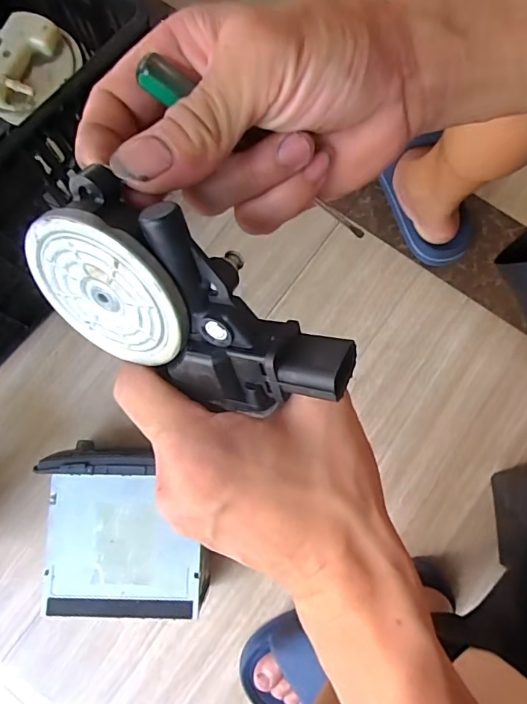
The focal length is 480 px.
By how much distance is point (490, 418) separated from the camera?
0.69 m

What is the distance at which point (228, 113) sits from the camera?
6.44 inches

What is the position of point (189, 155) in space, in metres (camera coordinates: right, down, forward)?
(-0.025, -0.067, 0.164)

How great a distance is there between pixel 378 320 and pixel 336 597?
572 millimetres

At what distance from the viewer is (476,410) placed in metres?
0.70

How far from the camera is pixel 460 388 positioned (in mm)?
702

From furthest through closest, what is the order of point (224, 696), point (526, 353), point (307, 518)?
point (526, 353), point (224, 696), point (307, 518)

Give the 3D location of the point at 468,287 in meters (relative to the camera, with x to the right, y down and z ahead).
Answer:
(0.308, -0.097, 0.723)

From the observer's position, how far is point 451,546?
648 mm

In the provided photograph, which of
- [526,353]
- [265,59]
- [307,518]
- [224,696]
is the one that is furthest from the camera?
[526,353]

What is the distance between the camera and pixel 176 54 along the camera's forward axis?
18.3 cm

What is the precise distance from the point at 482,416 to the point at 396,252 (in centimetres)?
27.3

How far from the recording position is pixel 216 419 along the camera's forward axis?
17.8 centimetres

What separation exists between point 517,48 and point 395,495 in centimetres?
57.0

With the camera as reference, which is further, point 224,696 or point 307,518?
point 224,696

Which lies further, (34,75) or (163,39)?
(34,75)

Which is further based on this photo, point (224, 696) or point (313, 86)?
point (224, 696)

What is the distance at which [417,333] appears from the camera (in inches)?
28.16

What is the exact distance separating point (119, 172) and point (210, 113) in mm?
37

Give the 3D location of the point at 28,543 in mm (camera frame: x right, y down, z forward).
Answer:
(-325, 265, 668)

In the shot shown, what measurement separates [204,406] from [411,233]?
0.61 m

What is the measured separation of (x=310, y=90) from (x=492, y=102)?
10.2 centimetres

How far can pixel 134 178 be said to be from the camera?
0.16 meters
